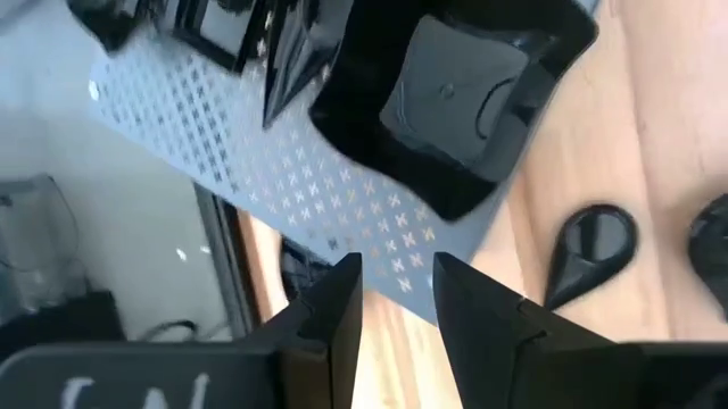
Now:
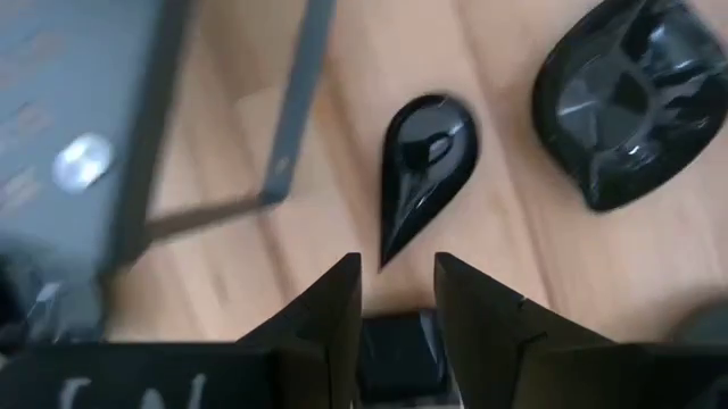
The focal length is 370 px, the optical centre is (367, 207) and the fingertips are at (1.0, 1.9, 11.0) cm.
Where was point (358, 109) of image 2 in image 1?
[544, 207]
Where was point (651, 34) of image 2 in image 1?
out of view
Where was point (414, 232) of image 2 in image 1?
[571, 297]
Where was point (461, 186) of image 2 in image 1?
[615, 273]
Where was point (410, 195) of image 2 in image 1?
[572, 270]
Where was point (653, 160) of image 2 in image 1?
out of view
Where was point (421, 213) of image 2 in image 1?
[578, 285]
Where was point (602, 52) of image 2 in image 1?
out of view
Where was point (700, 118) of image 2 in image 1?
out of view
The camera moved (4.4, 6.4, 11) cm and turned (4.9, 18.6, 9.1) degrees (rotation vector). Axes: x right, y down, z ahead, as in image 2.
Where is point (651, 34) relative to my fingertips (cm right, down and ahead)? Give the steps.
In image 1: out of view, so can't triangulate
Depth ≈ 17.2 cm
Right of the camera ≈ 13.4 cm
Down from the camera ≈ -8.2 cm
From the fingertips = (right, down, depth) - fingertips = (13.4, -8.2, 17.2) - (1.0, 1.9, 11.0) = (12.4, -10.1, 6.2) cm
Is that point where the fingertips would close? no
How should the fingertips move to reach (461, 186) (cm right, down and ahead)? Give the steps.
In image 1: (615, 273)
Lens distortion: small
Corrected for the turn = (615, 273) rotated by (-4.9, -18.6, -9.1) degrees = (478, 268)
Parallax in y = 268 - 186 = 82 px
Pixels from centre = 268 - 207 = 61 px
Depth = (focal length × move down - pixels from centre × move ahead) / parallax = (370 × 6.4 - 61 × 11) / 82 = (2368 - 671) / 82 = 1697 / 82 = 20.7 cm
Right of the camera = (x - centre x) × depth / focal length = (461 - 367) × 20.7 / 370 = 5.3 cm
Down from the camera = (y - centre y) × depth / focal length = (186 - 207) × 20.7 / 370 = -1.2 cm
From the fingertips = (right, down, depth) - fingertips = (5.3, -1.2, 20.7) - (1.0, 1.9, 11.0) = (4.3, -3.1, 9.7) cm
Is that point where the fingertips would close? no
